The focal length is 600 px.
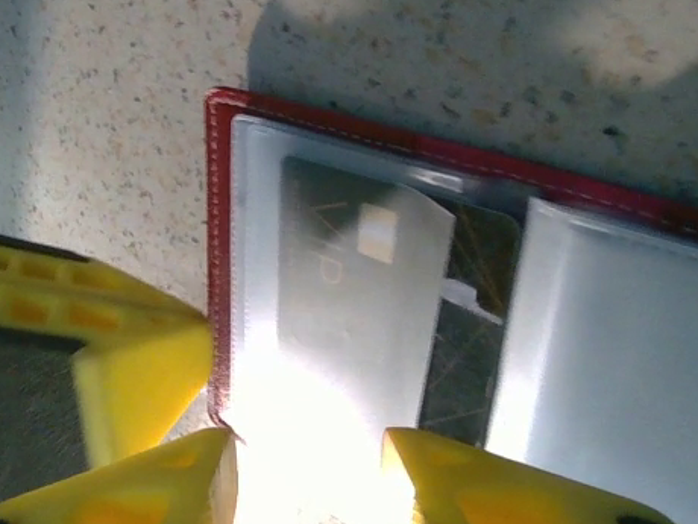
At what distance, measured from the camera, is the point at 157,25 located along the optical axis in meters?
0.155

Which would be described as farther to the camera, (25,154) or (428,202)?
(25,154)

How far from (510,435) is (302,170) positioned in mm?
69

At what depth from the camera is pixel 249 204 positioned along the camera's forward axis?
14.8 centimetres

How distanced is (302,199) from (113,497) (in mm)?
80

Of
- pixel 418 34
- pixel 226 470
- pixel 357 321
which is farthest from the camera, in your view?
pixel 357 321

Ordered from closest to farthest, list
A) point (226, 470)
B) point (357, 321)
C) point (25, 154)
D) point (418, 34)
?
point (226, 470), point (418, 34), point (357, 321), point (25, 154)

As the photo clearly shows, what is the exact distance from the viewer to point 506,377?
11.2cm

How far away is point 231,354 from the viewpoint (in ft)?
0.570

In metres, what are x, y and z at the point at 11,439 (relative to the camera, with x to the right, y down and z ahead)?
(-0.060, 0.032, 0.102)

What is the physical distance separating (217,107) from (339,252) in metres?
0.052

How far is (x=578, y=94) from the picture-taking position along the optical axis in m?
0.094

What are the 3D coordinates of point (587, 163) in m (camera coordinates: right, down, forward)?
(0.038, -0.016, 0.096)

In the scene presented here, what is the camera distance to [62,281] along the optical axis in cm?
12.6

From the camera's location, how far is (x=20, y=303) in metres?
0.110

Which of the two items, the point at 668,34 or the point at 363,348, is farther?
the point at 363,348

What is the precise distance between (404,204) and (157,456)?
0.064m

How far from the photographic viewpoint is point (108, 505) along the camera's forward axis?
0.228 ft

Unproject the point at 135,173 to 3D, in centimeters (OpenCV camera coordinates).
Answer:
(-6.9, -2.8, 18.5)

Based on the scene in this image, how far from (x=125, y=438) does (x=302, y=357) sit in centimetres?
5.0

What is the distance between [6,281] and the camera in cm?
11.5

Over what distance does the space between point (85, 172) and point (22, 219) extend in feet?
0.259

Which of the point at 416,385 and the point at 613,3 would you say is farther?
the point at 416,385
